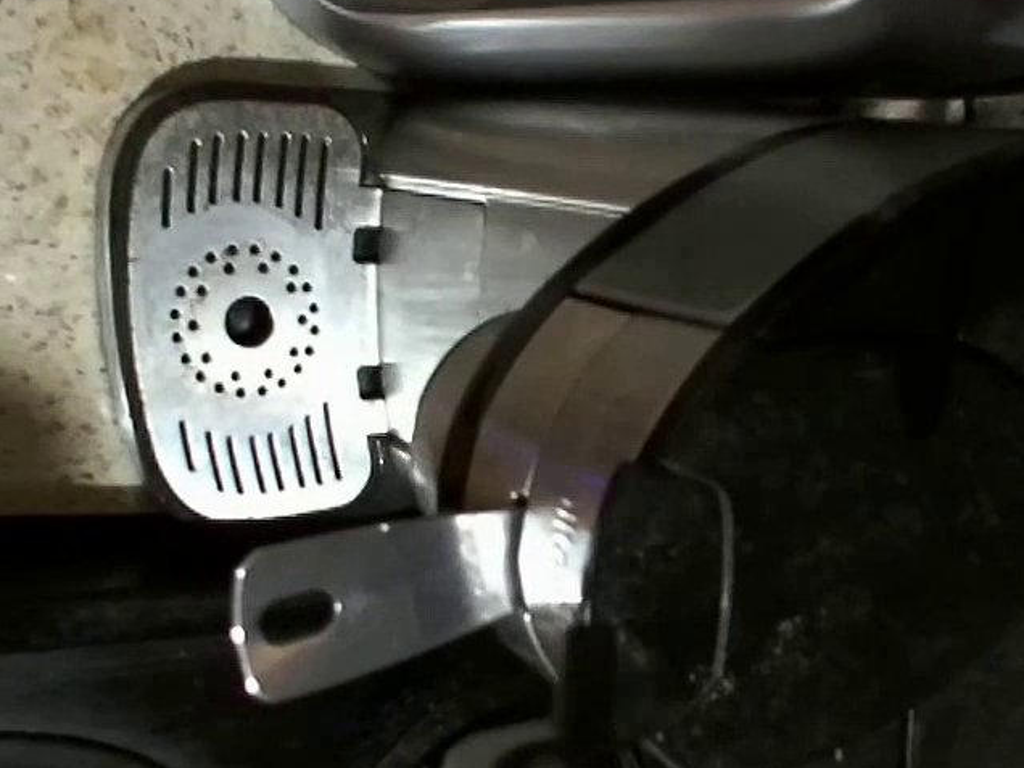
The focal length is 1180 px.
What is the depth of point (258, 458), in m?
0.462
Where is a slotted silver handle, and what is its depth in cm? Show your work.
Location: (369, 593)
Edge pixels: (230, 636), (511, 559)
Size in pixels = √((511 - 230)² + (636 - 559)²) = 291 px
Real size ≈ 5.1 cm
Distance = focal length · real size / size in pixels = 1180 · 5.1 / 291 = 20.7 cm
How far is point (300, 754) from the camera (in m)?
0.468
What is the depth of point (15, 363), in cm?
41.3
